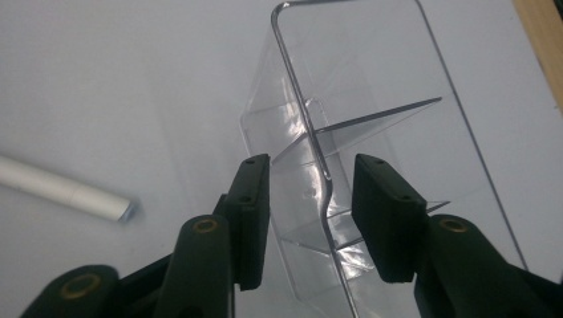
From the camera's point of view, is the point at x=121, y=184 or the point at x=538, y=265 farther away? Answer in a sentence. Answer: Comparing the point at x=538, y=265 with the point at x=121, y=184, the object at greater depth is the point at x=538, y=265.
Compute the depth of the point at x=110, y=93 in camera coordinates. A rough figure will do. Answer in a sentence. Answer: Along the camera's viewing axis, the point at x=110, y=93 is 0.17 m out.
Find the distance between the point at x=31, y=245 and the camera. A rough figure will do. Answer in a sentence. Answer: In this image, the depth of the point at x=31, y=245 is roughly 0.15 m.
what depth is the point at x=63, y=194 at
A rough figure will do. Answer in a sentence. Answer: The point at x=63, y=194 appears at a camera distance of 0.14 m.
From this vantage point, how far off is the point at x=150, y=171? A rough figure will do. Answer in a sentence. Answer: Relative to the camera, the point at x=150, y=171 sits at a depth of 0.17 m.
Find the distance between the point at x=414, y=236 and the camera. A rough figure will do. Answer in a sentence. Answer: In this image, the depth of the point at x=414, y=236 is roughly 0.07 m.
